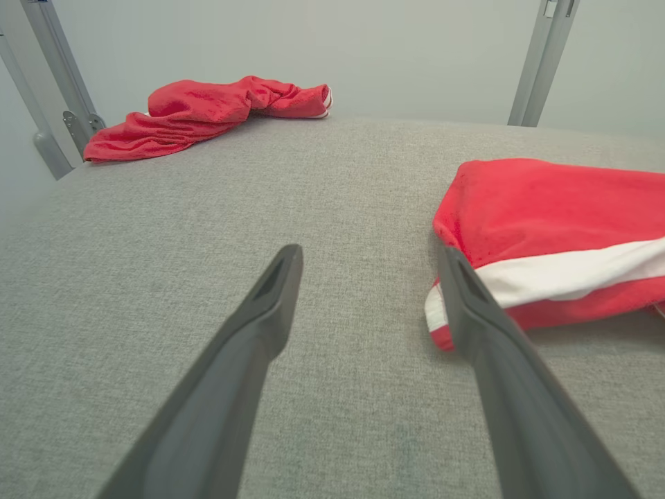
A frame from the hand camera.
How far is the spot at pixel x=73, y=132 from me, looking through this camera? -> 0.835 m
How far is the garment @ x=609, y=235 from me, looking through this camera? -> 0.164 m
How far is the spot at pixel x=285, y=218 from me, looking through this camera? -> 0.264 m
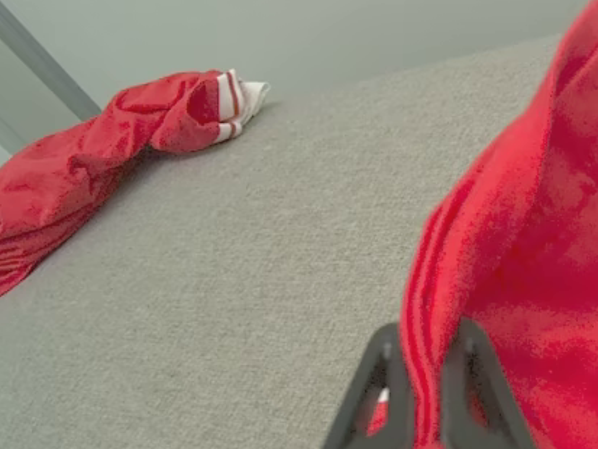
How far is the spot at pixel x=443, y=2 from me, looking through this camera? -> 0.716 m
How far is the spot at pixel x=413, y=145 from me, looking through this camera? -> 0.352 m
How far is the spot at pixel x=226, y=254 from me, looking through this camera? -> 0.374 m
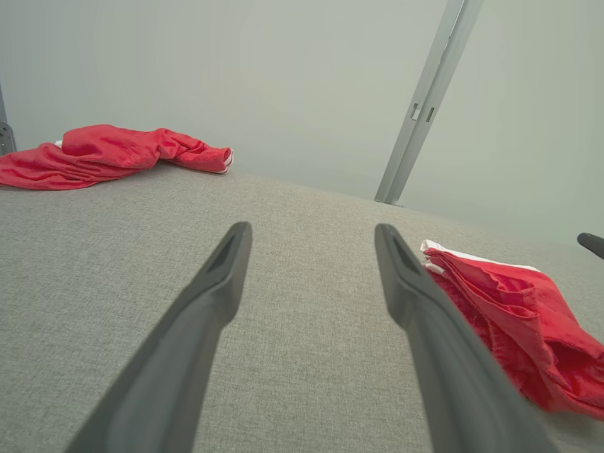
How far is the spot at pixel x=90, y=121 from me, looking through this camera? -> 0.735 m
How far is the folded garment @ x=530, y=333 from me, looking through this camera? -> 0.211 m
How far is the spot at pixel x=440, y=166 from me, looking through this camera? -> 0.793 m
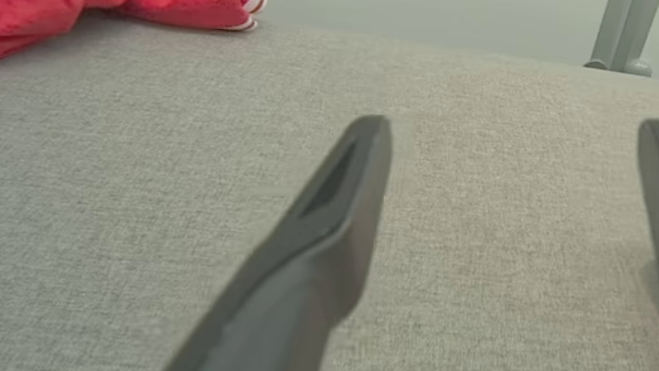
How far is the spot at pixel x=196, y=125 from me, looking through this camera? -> 0.335 m
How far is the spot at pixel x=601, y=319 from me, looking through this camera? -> 0.240 m
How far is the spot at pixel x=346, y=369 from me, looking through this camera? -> 0.228 m
